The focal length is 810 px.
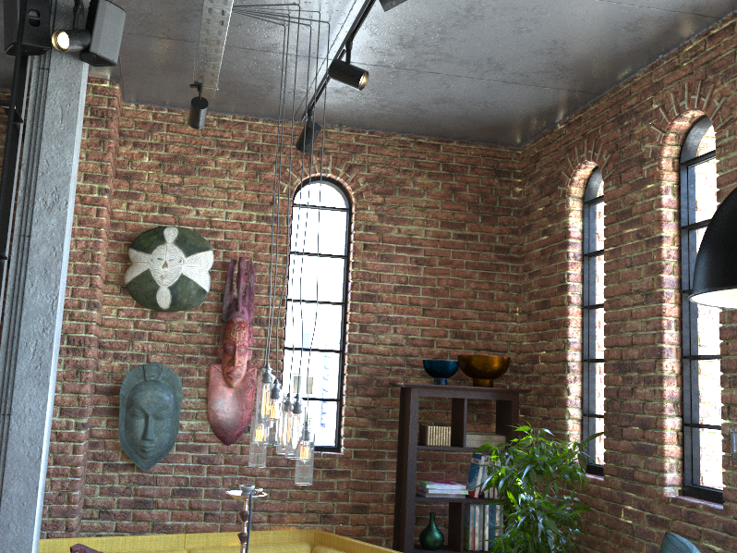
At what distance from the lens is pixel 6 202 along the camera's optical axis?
3345 millimetres

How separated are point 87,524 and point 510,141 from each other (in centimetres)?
360

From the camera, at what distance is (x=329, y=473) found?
5065 millimetres

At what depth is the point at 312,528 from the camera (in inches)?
197

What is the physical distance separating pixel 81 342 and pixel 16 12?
1.87 metres

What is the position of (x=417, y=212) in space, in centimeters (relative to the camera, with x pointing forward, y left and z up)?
(541, -33, 43)

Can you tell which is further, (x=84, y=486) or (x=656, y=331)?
(x=84, y=486)

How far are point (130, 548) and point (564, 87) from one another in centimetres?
347

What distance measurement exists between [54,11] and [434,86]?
6.79ft

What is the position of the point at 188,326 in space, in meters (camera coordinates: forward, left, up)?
(4.95, 1.10, -0.31)

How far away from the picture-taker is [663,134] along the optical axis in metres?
4.01

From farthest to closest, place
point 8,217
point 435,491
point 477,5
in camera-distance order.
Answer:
point 435,491, point 477,5, point 8,217

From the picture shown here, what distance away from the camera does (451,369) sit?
16.2 feet

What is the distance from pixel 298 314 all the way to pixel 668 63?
8.58 feet

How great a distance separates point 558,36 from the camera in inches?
153

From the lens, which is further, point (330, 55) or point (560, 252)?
point (560, 252)

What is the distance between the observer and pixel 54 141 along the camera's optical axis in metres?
3.42

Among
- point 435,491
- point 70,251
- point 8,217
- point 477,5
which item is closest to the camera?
point 8,217

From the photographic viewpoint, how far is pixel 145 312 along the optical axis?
490 cm

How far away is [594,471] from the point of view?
15.1ft

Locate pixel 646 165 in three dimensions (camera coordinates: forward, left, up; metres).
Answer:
(4.13, -1.39, 0.55)

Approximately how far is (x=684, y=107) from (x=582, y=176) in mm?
1066

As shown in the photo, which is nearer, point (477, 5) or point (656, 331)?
point (477, 5)
